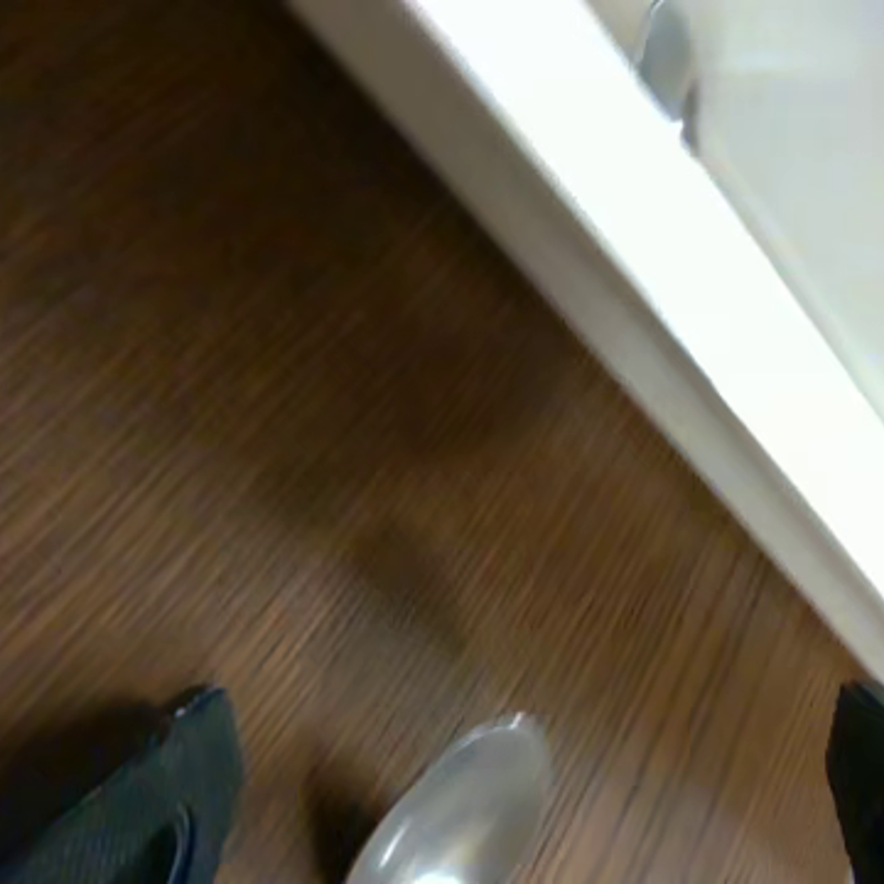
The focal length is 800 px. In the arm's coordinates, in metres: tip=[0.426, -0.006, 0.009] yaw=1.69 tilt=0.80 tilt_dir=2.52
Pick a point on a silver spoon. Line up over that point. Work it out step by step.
Silver spoon: pixel (453, 836)
Where the gripper would land: (423, 687)
Error right in the image ≈ 0.003 m
Error up in the image ≈ -0.020 m
Image right, in the arm's axes = (cos(yaw), sin(yaw)) = (cos(1.69), sin(1.69)) = (-0.119, 0.993)
Image up, in the arm's axes = (-sin(yaw), cos(yaw)) = (-0.993, -0.119)
Move = error right × image right + error up × image up = 0.003 × (-0.119, 0.993) + (-0.020) × (-0.993, -0.119) = (0.020, 0.005) m
Goal = tip + move = (0.426, -0.006) + (0.020, 0.005) = (0.446, -0.001) m
Length of the move = √(0.020² + 0.005²) = 0.021 m
Lined up to begin with (within 0.02 m)? 0.021 ≥ 0.02, so no
